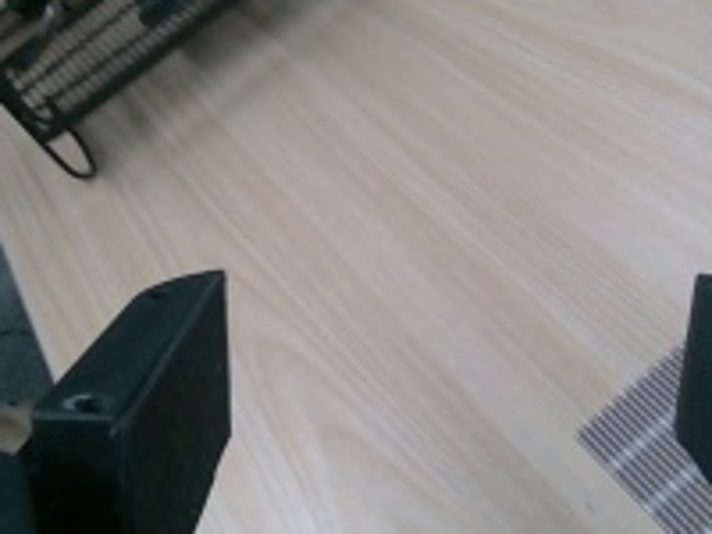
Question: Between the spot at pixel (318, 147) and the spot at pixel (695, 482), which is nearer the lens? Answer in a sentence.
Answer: Of the two, the spot at pixel (695, 482) and the spot at pixel (318, 147), the one nearest the camera is the spot at pixel (695, 482).

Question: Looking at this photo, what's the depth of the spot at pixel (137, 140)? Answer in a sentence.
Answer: Relative to the camera, the spot at pixel (137, 140) sits at a depth of 34.7 centimetres.

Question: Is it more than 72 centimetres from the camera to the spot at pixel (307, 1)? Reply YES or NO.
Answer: NO

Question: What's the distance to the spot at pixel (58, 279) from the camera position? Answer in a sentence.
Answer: The camera is separated from the spot at pixel (58, 279) by 31.1 centimetres.

